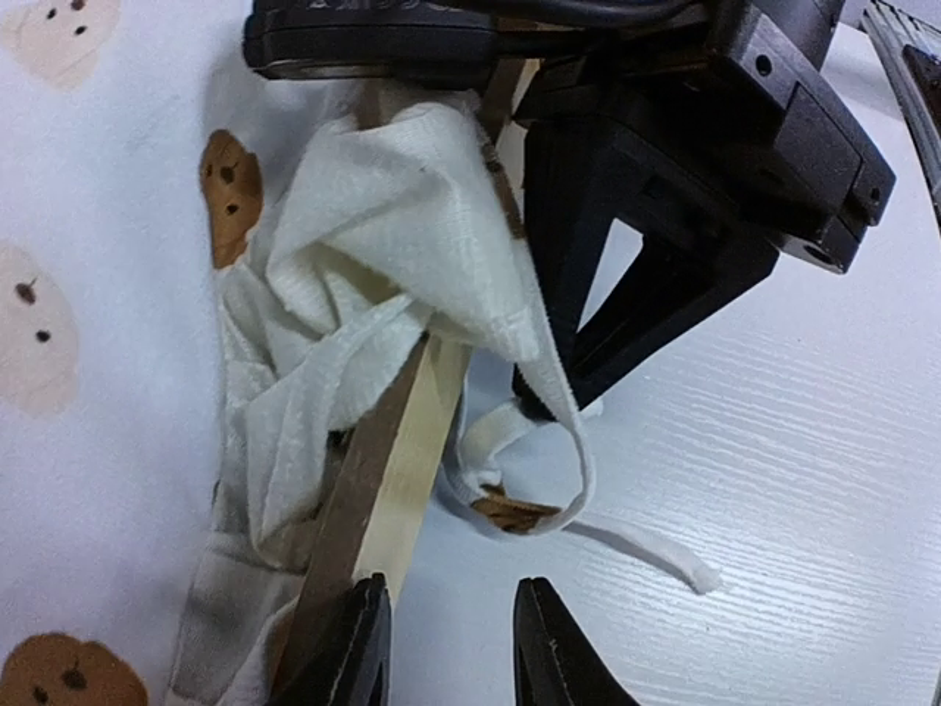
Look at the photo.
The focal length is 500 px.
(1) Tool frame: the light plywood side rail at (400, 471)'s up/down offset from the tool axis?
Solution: 1.7cm up
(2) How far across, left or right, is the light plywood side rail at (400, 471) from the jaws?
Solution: 1.2cm left
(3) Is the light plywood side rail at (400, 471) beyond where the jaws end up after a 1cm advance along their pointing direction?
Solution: Yes
